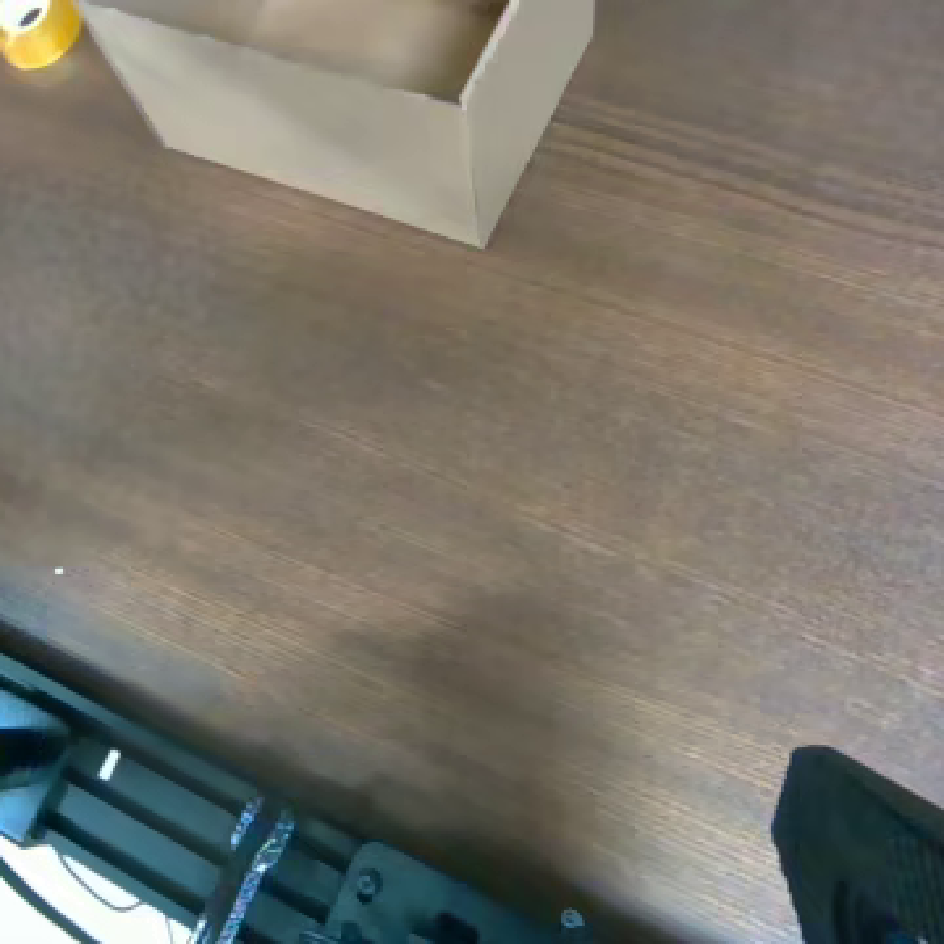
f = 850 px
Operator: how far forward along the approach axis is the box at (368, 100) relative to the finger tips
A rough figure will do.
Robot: about 30cm
